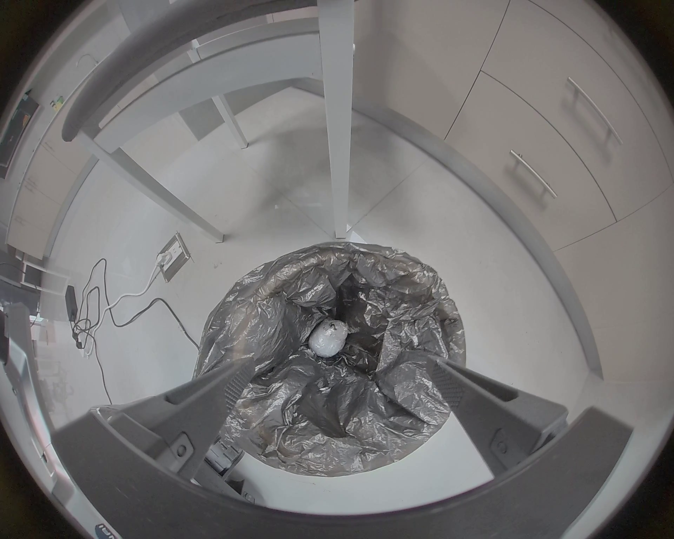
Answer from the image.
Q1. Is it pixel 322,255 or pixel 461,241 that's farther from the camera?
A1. pixel 461,241

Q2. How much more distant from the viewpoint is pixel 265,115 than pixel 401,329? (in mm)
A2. 395 millimeters

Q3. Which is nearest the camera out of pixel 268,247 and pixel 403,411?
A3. pixel 403,411

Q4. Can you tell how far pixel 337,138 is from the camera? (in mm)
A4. 178 millimeters

